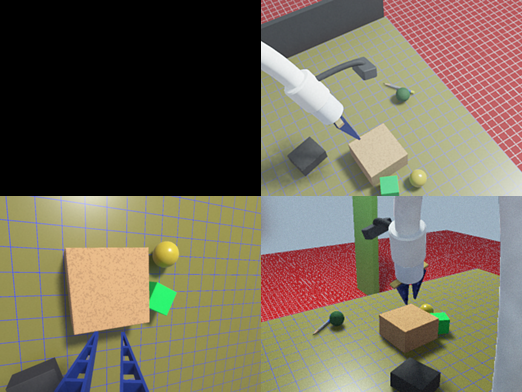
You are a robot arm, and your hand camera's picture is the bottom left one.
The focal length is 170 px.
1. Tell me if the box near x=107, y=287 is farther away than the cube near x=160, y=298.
No
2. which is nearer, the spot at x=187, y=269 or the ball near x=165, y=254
The ball near x=165, y=254 is nearer.
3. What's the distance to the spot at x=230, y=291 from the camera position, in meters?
Close to 0.404 meters.
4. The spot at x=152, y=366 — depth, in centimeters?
34.3 centimeters.
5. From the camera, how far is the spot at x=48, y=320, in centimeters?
Close to 25.3 centimeters.
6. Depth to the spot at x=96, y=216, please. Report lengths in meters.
The camera is 0.264 meters from the spot at x=96, y=216.
